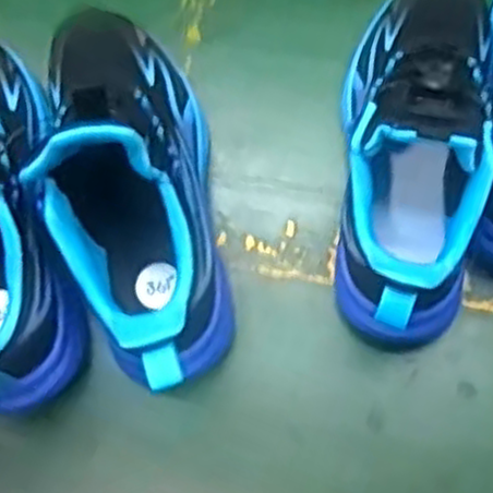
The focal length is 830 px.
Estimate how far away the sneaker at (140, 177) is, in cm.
47.1
